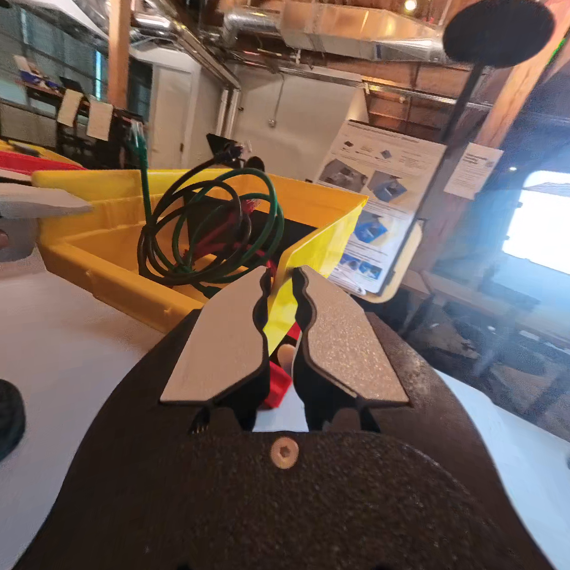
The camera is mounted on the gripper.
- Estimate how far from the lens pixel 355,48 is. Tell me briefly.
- From the lens, pixel 355,48 is about 2.69 m away.
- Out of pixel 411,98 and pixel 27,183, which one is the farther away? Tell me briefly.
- Of the pair pixel 411,98 and pixel 27,183, the one farther out is pixel 411,98.
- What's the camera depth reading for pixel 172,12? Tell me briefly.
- Seen from the camera, pixel 172,12 lies at a depth of 3.29 m.
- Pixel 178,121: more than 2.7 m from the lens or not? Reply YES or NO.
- YES
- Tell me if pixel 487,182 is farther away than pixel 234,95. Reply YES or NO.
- NO
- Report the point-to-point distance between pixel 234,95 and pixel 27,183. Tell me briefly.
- Taking depth into account, pixel 234,95 and pixel 27,183 are 5.82 m apart.
